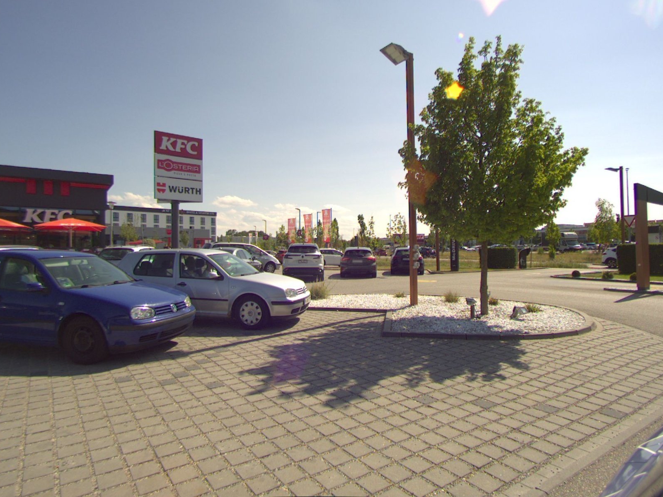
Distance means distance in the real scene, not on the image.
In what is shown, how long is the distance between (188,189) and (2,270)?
65.2m

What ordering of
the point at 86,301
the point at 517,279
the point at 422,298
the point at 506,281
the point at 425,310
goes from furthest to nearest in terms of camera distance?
the point at 517,279
the point at 506,281
the point at 422,298
the point at 425,310
the point at 86,301

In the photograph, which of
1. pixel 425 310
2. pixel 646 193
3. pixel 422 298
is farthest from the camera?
pixel 646 193

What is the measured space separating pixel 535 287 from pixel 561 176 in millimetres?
8483

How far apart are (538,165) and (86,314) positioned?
711 centimetres

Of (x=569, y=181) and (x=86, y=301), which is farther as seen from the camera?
(x=569, y=181)

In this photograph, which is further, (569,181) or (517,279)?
(517,279)

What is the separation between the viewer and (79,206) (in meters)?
30.5

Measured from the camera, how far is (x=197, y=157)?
6855 centimetres

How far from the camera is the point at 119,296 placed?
538 cm

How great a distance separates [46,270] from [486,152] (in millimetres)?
7706

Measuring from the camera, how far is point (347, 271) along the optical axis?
19.6 meters

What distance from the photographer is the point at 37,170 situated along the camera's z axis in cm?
2778

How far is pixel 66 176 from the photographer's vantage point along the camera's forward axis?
94.5 feet

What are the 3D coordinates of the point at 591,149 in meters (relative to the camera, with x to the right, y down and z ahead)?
(4.53, -1.66, 7.25)

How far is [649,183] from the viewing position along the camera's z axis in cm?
1335

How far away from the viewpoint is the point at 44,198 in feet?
95.9

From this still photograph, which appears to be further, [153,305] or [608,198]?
[608,198]

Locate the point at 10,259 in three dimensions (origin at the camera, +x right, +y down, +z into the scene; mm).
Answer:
(-4651, 159, 5846)

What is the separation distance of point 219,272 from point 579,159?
733 centimetres

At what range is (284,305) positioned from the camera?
288 inches

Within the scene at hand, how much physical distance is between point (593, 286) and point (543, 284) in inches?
60.5

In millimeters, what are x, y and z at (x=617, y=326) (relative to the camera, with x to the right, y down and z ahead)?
(5067, 1338, 7448)
